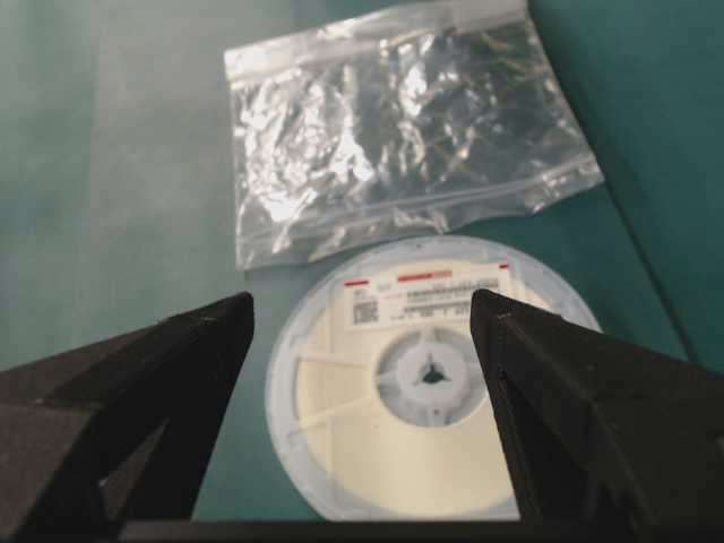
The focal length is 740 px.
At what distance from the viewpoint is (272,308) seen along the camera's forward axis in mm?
417

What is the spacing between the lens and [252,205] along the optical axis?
462mm

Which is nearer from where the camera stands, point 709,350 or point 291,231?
point 709,350

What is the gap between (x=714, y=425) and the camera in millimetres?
78

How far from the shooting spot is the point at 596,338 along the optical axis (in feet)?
0.361

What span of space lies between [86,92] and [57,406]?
52.4 cm

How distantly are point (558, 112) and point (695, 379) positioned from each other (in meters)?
0.392

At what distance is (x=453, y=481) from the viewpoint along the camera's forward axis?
1.110 feet

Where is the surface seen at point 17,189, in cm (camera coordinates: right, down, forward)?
(-23.8, -6.5, 51.3)

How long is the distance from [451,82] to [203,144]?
0.568 ft

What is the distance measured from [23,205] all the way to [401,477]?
0.329 meters

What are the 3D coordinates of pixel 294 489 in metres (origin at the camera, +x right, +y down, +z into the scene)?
(-0.031, 0.100, 0.356)

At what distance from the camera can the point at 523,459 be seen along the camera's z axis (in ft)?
0.394

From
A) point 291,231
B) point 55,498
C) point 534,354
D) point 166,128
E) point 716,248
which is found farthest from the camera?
point 166,128

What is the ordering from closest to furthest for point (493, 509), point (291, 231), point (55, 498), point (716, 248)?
point (55, 498), point (493, 509), point (716, 248), point (291, 231)

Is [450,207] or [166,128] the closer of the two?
[450,207]

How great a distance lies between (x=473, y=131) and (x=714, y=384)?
0.386 metres

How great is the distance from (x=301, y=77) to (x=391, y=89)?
0.226ft

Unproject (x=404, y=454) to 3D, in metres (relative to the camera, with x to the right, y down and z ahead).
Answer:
(0.022, 0.082, 0.350)

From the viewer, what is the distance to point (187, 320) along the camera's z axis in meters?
0.130

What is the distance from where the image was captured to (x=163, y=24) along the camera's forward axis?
1.927 feet

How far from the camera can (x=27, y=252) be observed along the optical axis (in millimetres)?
477

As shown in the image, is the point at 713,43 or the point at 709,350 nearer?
the point at 709,350
